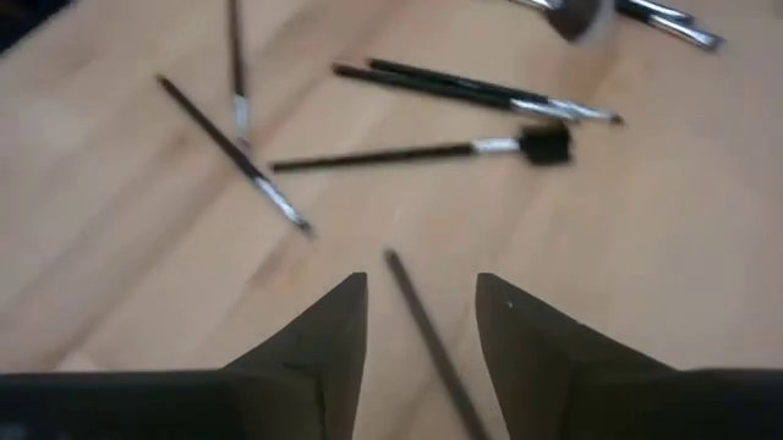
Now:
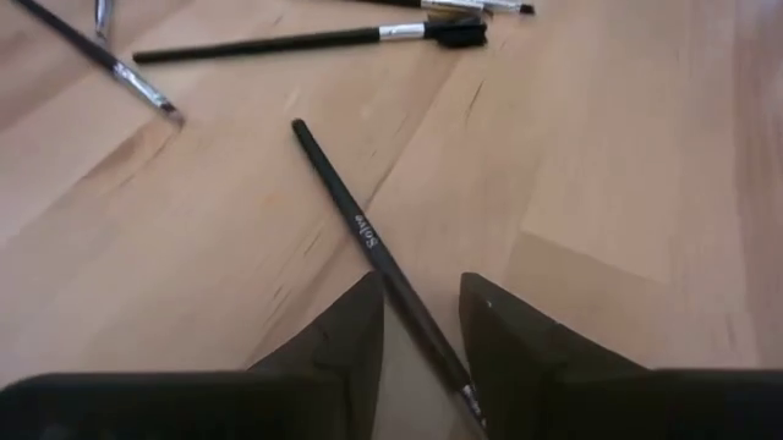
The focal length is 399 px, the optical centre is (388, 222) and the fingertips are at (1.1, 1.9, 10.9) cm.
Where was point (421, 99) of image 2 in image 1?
[509, 220]
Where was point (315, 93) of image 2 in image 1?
[417, 208]
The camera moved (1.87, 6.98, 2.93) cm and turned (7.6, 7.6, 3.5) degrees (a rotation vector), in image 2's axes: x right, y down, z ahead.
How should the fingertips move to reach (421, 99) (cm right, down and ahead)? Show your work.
Same point in image 1: (509, 220)
Lens distortion: small
With the camera's turn undone = (509, 220) rotated by (-7.6, -7.6, -3.5) degrees = (455, 267)
Disparity in y = 267 - 99 = 168 px
Pixels from centre = 267 - 222 = 45 px
Depth = (focal length * move down - pixels from centre * move ahead) / disparity = (399 * 6.98 - 45 * 2.93) / 168 = (2785.02 - 131.85) / 168 = 2653.17 / 168 = 15.8 cm
Right of the camera = (x - centre x) * depth / focal length = (421 - 388) * 15.8 / 399 = 1.3 cm
Down from the camera = (y - centre y) * depth / focal length = (99 - 222) * 15.8 / 399 = -4.9 cm
Offset = (right, down, depth) - fingertips = (1.3, -4.9, 15.8) - (1.1, 1.9, 10.9) = (0.2, -6.8, 4.9) cm
Between the fingers? no
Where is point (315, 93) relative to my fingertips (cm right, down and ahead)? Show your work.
Same point in image 1: (417, 208)
Lens distortion: small
With the camera's turn undone = (417, 208) rotated by (-7.6, -7.6, -3.5) degrees = (365, 261)
Disparity in y = 261 - 93 = 168 px
Pixels from centre = 261 - 222 = 39 px
Depth = (focal length * move down - pixels from centre * move ahead) / disparity = (399 * 6.98 - 39 * 2.93) / 168 = (2785.02 - 114.27) / 168 = 2670.75 / 168 = 15.9 cm
Right of the camera = (x - centre x) * depth / focal length = (315 - 388) * 15.9 / 399 = -2.9 cm
Down from the camera = (y - centre y) * depth / focal length = (93 - 222) * 15.9 / 399 = -5.1 cm
Offset = (right, down, depth) - fingertips = (-2.9, -5.1, 15.9) - (1.1, 1.9, 10.9) = (-4.0, -7.0, 5.0) cm
Between the fingers? no
